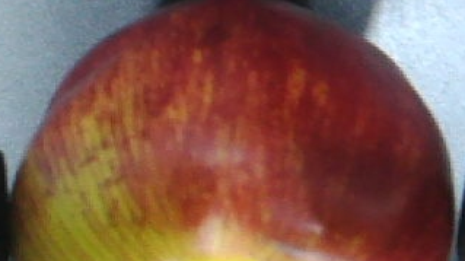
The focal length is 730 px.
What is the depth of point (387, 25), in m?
0.15
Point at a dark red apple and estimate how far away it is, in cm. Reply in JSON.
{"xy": [232, 190], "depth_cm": 9.5}
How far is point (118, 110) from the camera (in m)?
0.10
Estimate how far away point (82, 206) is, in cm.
9.8
